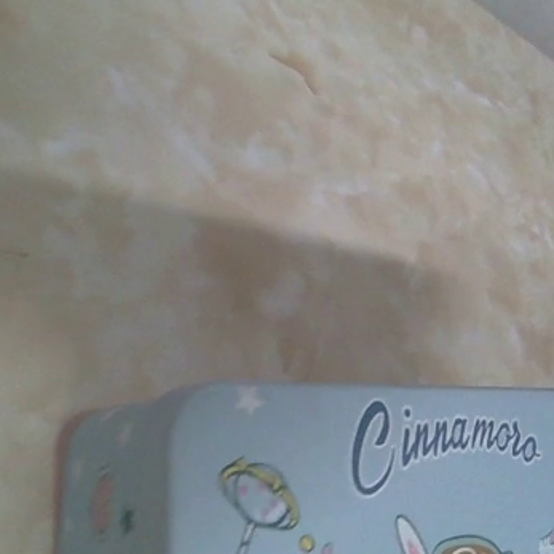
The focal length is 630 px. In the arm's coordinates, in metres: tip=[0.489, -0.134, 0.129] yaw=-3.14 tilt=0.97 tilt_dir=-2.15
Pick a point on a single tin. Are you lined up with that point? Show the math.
Single tin: pixel (411, 550)
Spot straight below the gripper: (140, 517)
Error right in the picture ≈ 0.071 m
Error up in the picture ≈ -0.009 m
Picture right, in the arm's axes = (cos(yaw), sin(yaw)) = (cos(-3.14), sin(-3.14)) = (-1.000, -0.002)
Picture up, in the arm's axes = (-sin(yaw), cos(yaw)) = (0.002, -1.000)
Move = error right · picture right + error up · picture up = 0.071 · (-1.000, -0.002) + (-0.009) · (0.002, -1.000) = (-0.071, 0.009) m
Goal = tip + move = (0.489, -0.134) + (-0.071, 0.009) = (0.418, -0.125) m
Distance to move = √((-0.071)² + 0.009²) = 0.072 m
Lined up (within 0.02 m)? 0.072 ≥ 0.02, so no
